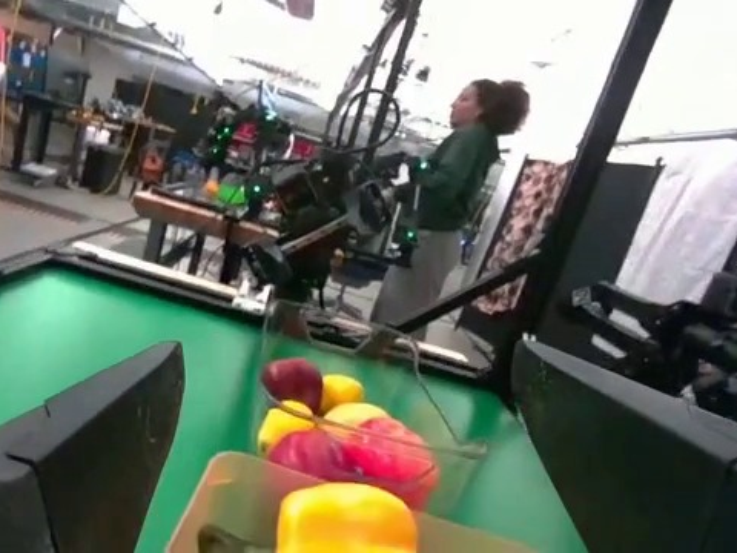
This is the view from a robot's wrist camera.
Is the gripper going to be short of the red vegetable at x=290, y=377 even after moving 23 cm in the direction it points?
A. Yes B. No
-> A
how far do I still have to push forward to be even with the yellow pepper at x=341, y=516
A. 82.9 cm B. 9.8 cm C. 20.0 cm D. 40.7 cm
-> B
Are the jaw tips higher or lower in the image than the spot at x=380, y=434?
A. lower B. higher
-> B
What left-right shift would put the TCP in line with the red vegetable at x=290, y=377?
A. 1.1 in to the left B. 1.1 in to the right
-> A
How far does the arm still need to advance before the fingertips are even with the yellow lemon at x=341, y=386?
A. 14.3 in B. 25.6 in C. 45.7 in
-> A
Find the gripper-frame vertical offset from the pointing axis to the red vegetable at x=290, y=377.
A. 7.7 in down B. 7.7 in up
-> A
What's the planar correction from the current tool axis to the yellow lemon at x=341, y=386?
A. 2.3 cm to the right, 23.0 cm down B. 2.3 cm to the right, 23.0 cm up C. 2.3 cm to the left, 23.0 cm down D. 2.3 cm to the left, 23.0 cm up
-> A
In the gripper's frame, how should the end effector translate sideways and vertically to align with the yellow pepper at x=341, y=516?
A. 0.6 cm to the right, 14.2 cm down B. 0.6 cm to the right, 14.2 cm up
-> A
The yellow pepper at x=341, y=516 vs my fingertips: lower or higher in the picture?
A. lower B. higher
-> A
